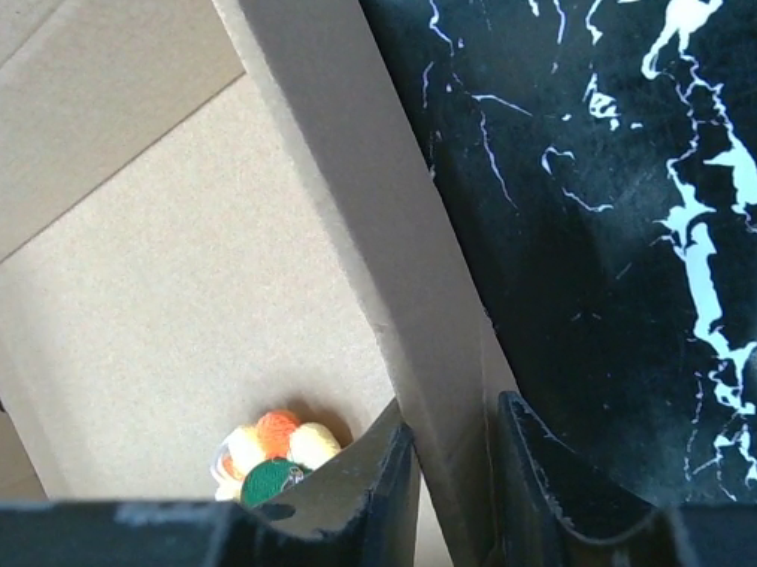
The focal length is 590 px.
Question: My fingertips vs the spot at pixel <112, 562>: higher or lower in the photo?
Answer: higher

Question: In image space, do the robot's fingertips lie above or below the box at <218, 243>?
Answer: below

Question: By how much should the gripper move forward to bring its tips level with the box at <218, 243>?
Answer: 6.7 centimeters

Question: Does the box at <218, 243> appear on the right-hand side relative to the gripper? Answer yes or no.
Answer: no

